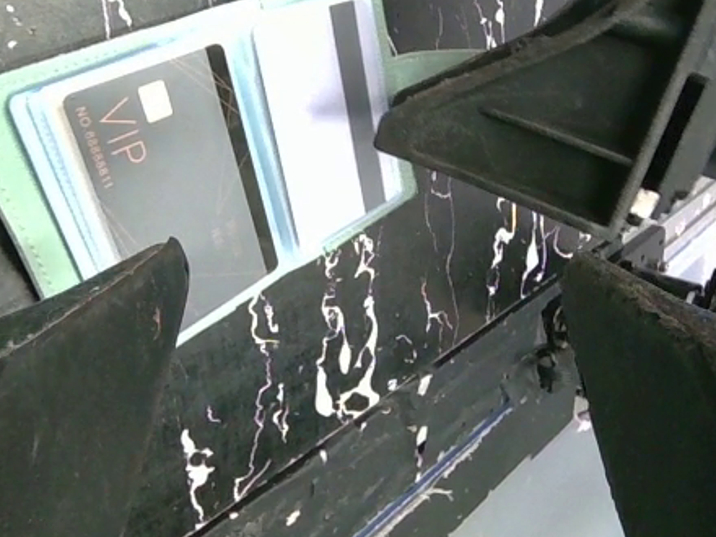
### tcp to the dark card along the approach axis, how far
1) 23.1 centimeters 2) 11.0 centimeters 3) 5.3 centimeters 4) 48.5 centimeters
3

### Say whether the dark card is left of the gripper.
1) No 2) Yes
2

